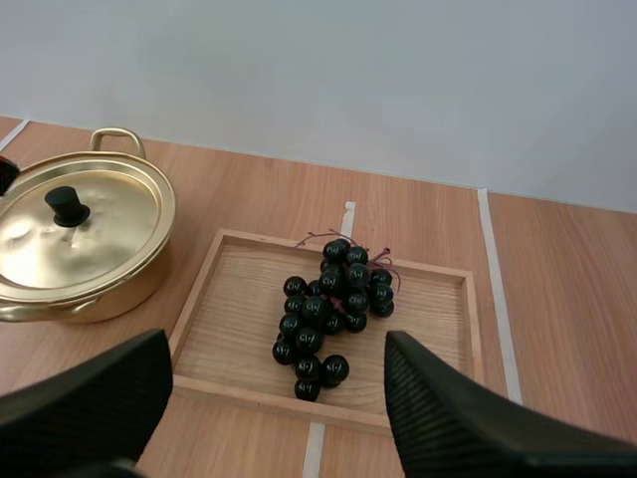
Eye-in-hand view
(1) what depth is point column 393, row 274 at
In centimeters, please. Tell me briefly.
Solution: That's 38.7 cm.
(2) Tell me the distance from the viewpoint to point column 356, row 190. In centimeters, please. Tell me briefly.
Solution: I'd estimate 47.2 cm.
(3) Can you see whether the wooden tray at pixel column 224, row 304 or the pot at pixel column 85, row 244 is farther from the camera? Tell me briefly.
Solution: The farther one is the wooden tray.
(4) If I'm looking through this camera, how far away is point column 543, row 354 in centimeters? Tell me briefly.
Solution: 35.2 cm from the camera.
(5) Measure how far the wooden tray at pixel column 224, row 304 and the pot at pixel column 85, row 244 are from each other. In centimeters, please. Tell me briefly.
Solution: I get 12.5 cm.
(6) Estimate the true distance between point column 509, row 316 and point column 97, row 200. In centimeters, please. Tell me briefly.
Solution: approx 39.8 cm
